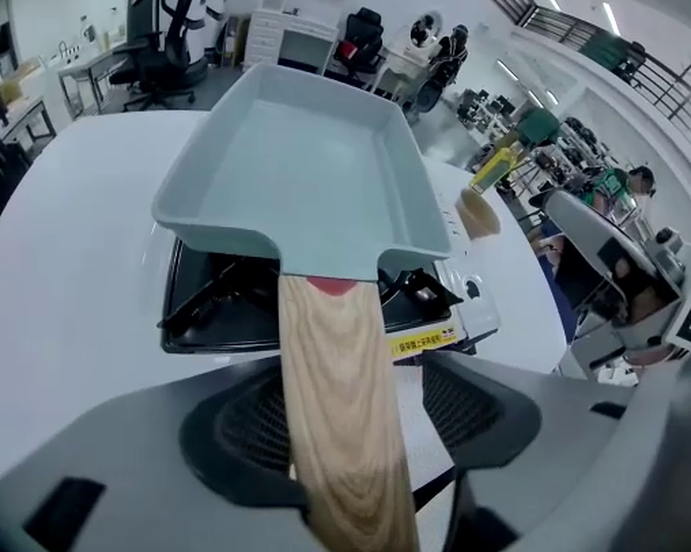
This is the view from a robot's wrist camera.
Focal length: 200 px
The z-distance from the camera to the surface at (524, 239) is 0.50 meters.
Looking through the camera, the surface at (378, 63) is about 1.88 meters away.
Of the surface at (501, 242) and the surface at (416, 63), the one sitting further away is the surface at (416, 63).
